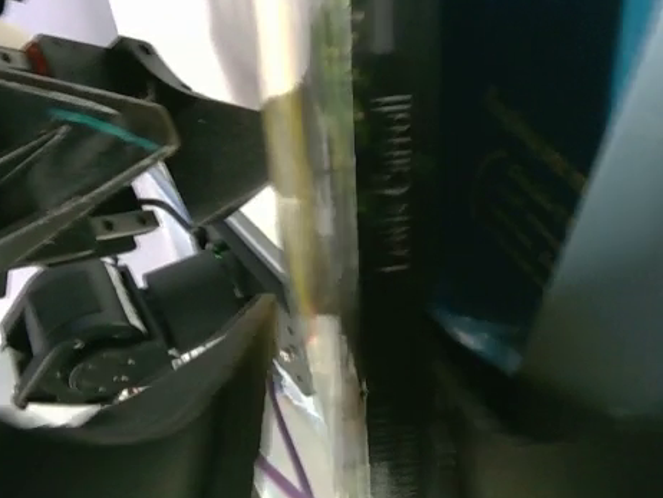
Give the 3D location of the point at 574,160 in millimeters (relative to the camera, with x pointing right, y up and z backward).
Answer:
(39, 14, -88)

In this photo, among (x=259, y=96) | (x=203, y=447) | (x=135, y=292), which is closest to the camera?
(x=203, y=447)

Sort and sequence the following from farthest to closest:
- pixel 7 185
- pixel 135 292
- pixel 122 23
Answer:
pixel 122 23 → pixel 135 292 → pixel 7 185

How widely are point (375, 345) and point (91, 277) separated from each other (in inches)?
11.27

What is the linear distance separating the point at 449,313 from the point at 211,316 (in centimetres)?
27.2

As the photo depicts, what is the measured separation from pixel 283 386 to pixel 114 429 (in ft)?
1.194

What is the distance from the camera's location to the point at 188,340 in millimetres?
370

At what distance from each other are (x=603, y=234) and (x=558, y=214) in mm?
27

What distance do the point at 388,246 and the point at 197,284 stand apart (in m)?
0.288

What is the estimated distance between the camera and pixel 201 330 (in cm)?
37.3

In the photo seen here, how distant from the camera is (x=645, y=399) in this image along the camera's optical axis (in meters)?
0.074

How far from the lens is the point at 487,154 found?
104 mm

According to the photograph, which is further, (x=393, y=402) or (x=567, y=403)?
(x=393, y=402)

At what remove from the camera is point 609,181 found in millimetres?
65

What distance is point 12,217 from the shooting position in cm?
17.2

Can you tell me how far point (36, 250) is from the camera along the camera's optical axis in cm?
19.3

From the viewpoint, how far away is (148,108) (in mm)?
156

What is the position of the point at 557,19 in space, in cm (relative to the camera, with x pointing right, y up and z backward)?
(3.4, 3.5, -8.2)

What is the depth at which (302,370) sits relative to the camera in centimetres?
34.8

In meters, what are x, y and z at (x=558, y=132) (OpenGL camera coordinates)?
(0.037, 0.019, -0.089)

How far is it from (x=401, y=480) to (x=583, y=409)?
55mm
